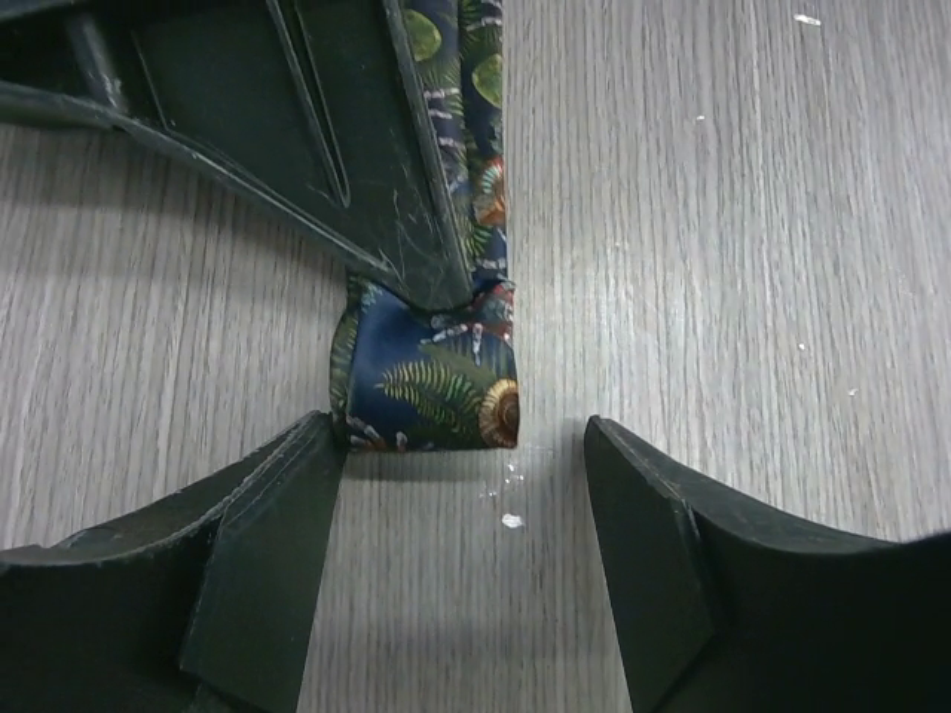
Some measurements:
Camera distance of the fabric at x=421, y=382 in metres? Number only.
Answer:
0.133
left/right distance from the fingertips to the fabric
In metres, please.
Answer:
0.009 to the left
